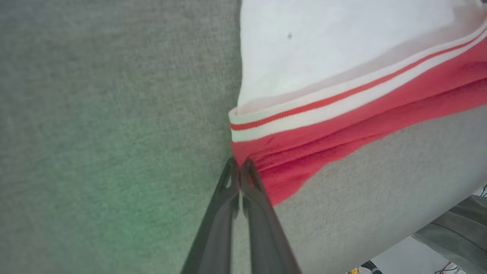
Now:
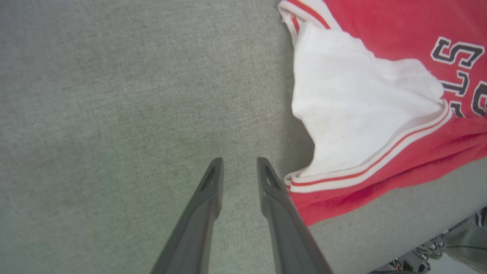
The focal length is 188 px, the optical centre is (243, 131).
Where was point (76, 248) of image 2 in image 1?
out of view
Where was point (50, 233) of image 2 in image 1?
out of view
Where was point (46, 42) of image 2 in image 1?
out of view
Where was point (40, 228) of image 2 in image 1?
out of view
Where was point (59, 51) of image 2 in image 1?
out of view
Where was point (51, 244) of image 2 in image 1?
out of view
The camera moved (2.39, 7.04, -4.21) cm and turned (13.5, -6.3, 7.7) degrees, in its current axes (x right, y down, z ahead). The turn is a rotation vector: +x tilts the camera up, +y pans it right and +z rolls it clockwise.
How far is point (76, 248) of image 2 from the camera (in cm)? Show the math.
In image 1: out of view, so can't triangulate
Depth ≈ 12.3 cm
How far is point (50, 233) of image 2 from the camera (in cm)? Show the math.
In image 1: out of view, so can't triangulate
Depth ≈ 11.9 cm
